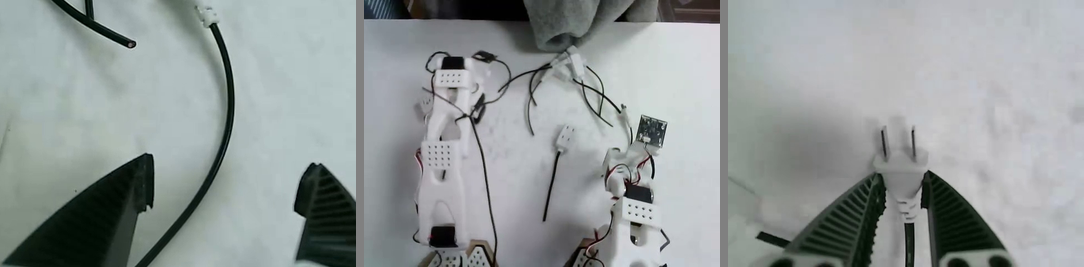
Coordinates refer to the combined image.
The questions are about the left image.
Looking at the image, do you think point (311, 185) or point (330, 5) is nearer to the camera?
point (311, 185)

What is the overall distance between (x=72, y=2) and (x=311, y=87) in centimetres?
12.9

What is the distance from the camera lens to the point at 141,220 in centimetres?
16.3

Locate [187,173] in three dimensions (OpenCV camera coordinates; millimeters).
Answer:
(4, 18, 166)

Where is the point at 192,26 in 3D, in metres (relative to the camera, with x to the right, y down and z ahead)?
(0.007, -0.054, 0.180)

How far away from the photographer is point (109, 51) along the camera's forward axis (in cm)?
18.0

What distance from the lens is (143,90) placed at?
0.175 m

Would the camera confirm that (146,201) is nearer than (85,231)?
No

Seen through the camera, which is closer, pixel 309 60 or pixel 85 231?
pixel 85 231

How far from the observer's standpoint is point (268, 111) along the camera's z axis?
0.555ft

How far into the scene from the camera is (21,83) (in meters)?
0.180

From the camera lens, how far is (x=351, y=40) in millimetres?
174

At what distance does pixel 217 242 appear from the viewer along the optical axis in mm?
159

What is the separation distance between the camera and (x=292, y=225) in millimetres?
159

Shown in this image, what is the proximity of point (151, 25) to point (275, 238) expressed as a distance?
0.383 ft

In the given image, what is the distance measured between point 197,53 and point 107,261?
118 millimetres

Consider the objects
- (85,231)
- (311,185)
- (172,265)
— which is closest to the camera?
(85,231)

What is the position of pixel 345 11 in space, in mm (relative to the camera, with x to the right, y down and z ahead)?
(82, -60, 177)

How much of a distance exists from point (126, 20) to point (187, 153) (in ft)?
0.252

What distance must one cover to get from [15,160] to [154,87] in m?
0.076

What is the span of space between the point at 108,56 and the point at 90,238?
0.111 metres

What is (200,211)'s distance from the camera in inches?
6.38

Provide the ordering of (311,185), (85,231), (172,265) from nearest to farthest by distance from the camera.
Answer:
(85,231) < (311,185) < (172,265)
